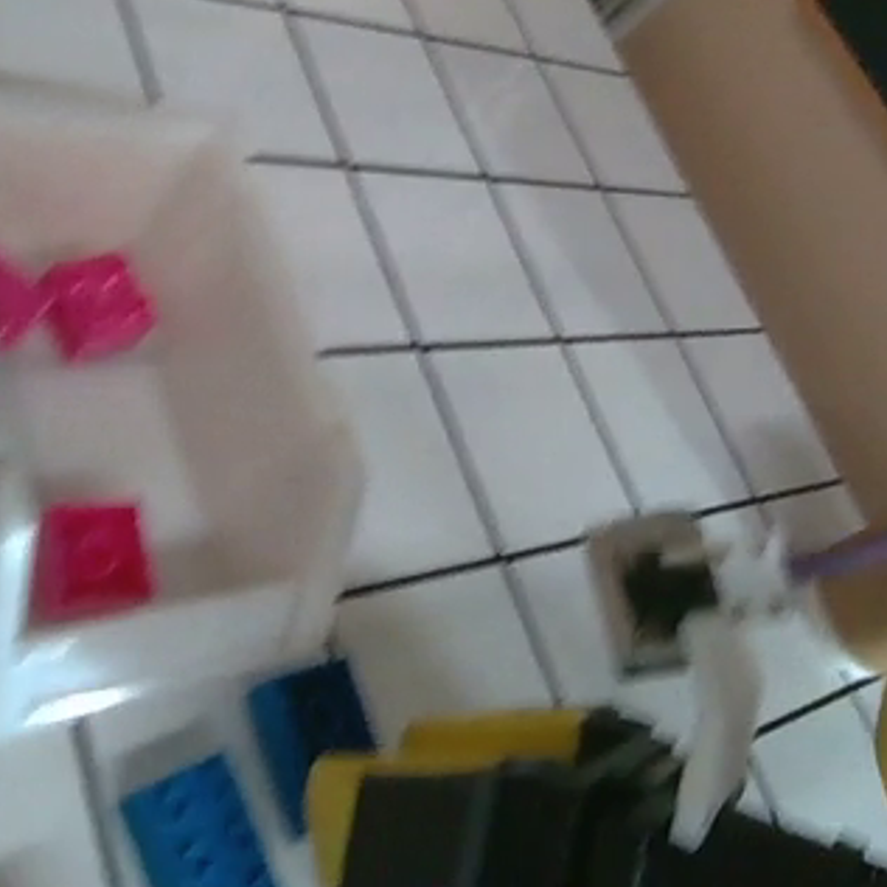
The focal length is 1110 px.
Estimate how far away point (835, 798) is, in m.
0.50
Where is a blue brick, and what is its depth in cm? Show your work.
Position in the image: (192, 829)
Opposite edges: (150, 880), (258, 839)
Size in pixels = sqrt((258 - 150)^2 + (880 - 839)^2) = 116 px
True size: about 3.2 cm
Depth = focal length * true size / size in pixels = 1110 * 3.2 / 116 = 30.6 cm
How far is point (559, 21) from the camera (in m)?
0.75
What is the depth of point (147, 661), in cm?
31.6
